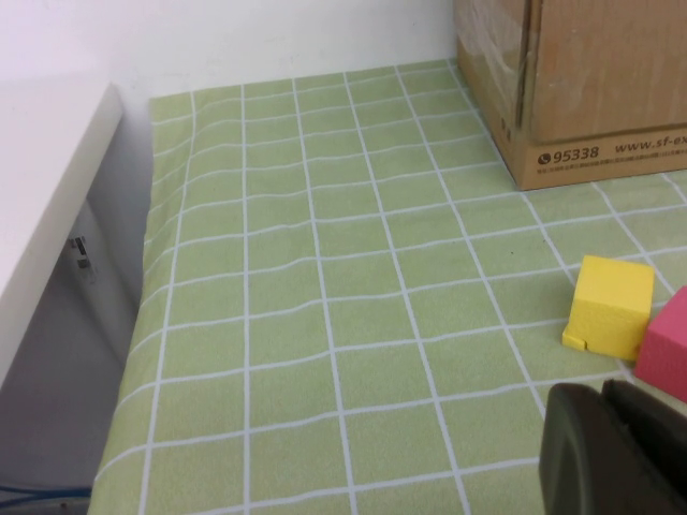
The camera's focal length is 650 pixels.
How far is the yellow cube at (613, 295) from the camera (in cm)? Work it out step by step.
True size ≈ 5.1 cm
Endpoints: (600, 354), (621, 260)
Size in pixels = √((621 − 600)² + (354 − 260)²) = 96 px
Depth = focal length × true size ÷ size in pixels = 650 × 5.1 ÷ 96 = 34.5 cm
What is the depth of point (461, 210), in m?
0.455
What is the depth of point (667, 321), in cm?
31.5
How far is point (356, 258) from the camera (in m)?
0.429
